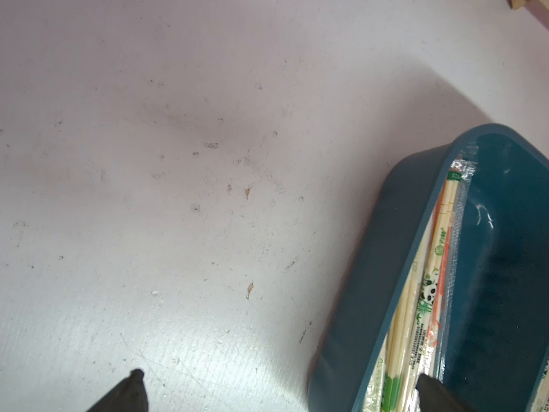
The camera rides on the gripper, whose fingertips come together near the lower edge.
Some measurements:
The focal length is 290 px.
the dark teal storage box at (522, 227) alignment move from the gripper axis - right: 215 millimetres and down: 20 millimetres
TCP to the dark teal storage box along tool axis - 163 millimetres
